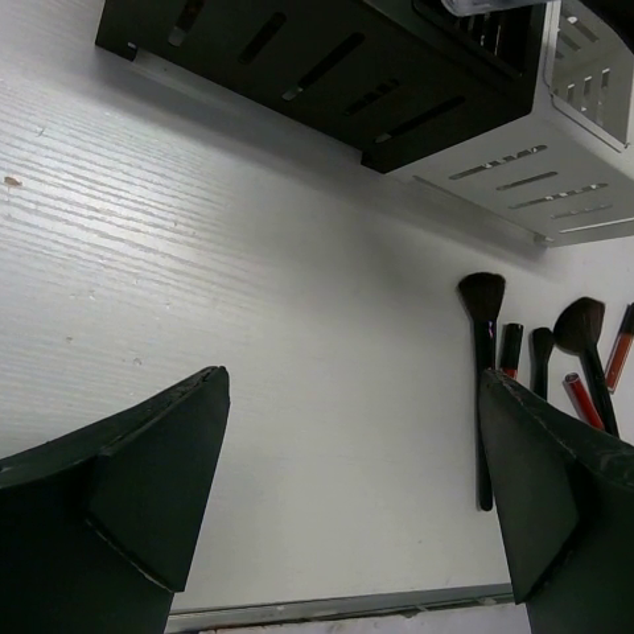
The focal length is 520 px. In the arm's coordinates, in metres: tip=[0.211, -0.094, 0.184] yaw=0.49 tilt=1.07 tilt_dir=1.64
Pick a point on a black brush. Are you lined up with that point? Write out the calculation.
Black brush: pixel (481, 289)
Where the gripper would land if lowered vertically: (179, 363)
Error right in the image ~ 0.225 m
Error up in the image ~ 0.054 m
Image right, in the arm's axes = (cos(yaw), sin(yaw)) = (cos(0.49), sin(0.49)) = (0.882, 0.471)
Image up, in the arm's axes = (-sin(yaw), cos(yaw)) = (-0.471, 0.882)
Move = error right * image right + error up * image up = 0.225 * (0.882, 0.471) + 0.054 * (-0.471, 0.882) = (0.173, 0.154) m
Goal = tip + move = (0.211, -0.094) + (0.173, 0.154) = (0.384, 0.060) m
Distance to move = sqrt(0.173**2 + 0.154**2) = 0.232 m
Lined up (within 0.02 m)? 0.232 >= 0.02, so no
